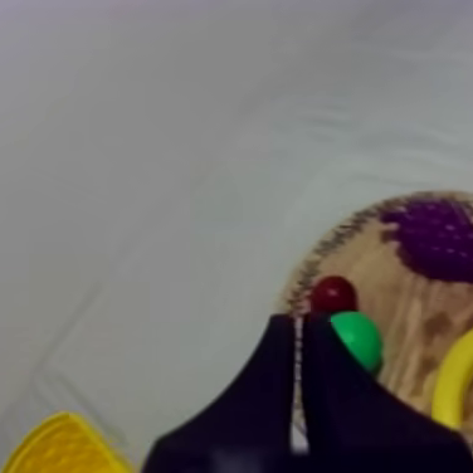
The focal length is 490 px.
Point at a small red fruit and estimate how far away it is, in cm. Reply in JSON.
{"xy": [332, 297], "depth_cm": 50.3}
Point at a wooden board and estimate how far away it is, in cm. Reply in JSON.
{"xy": [424, 311], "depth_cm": 49.9}
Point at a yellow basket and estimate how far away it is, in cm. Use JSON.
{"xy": [63, 447], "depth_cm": 44.0}
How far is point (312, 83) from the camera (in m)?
0.84
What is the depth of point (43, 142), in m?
0.57
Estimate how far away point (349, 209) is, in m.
0.63
